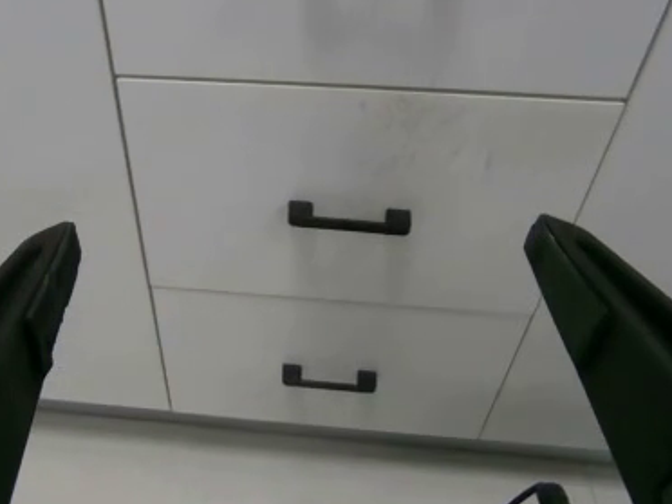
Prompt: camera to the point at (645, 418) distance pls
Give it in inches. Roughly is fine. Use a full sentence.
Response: The camera is separated from the point at (645, 418) by 4 inches.

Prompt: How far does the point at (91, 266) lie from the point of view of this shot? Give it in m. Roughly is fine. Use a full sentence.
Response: The distance from the camera to the point at (91, 266) is 0.52 metres.

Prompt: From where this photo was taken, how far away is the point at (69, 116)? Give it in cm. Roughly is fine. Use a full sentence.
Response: The distance from the camera to the point at (69, 116) is 43 centimetres.

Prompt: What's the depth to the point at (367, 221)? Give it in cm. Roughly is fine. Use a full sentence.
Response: The camera sees the point at (367, 221) at a depth of 47 centimetres.

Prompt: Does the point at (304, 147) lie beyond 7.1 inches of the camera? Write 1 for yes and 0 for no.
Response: 1

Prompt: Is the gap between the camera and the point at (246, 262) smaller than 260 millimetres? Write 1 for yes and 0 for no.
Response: 0

